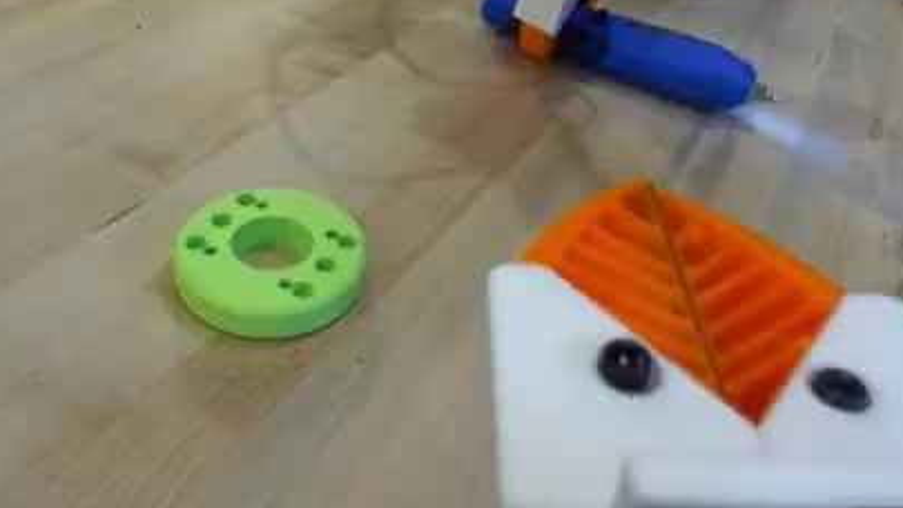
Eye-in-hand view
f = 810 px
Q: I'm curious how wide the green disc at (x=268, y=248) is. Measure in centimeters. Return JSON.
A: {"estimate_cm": 8.5}
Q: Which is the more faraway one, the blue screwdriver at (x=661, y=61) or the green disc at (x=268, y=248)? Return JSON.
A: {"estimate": "blue screwdriver"}
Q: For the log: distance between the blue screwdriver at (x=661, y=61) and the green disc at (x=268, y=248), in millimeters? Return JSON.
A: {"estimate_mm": 313}
